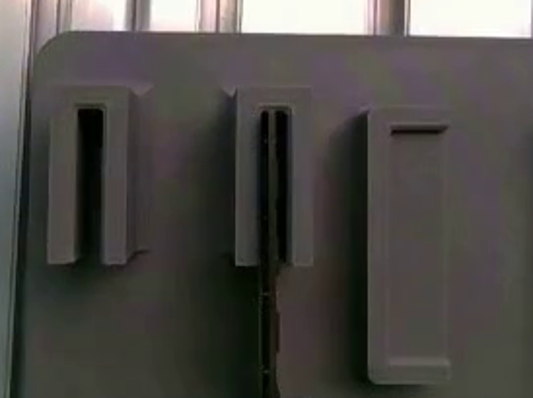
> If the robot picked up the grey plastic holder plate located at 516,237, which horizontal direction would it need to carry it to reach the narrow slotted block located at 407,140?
left
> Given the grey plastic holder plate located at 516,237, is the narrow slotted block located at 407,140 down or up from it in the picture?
up
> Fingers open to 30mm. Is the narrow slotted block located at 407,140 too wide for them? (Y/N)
N
